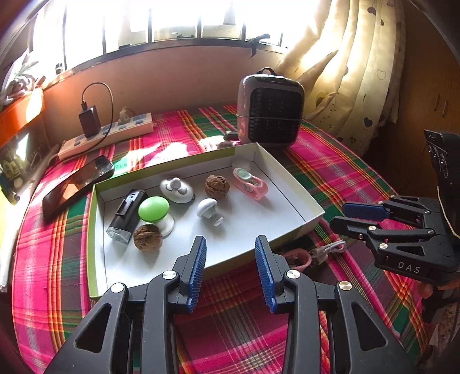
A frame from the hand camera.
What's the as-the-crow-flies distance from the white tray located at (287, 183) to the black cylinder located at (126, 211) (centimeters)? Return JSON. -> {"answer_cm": 19.5}
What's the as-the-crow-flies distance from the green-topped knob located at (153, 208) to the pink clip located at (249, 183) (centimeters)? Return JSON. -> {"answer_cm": 11.5}
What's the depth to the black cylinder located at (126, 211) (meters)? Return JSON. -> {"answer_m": 0.169}
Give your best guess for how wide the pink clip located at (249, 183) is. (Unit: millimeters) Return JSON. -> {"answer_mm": 26}
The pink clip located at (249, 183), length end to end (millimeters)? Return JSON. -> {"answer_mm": 49}
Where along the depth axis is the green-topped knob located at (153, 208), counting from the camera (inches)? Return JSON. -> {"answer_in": 6.5}
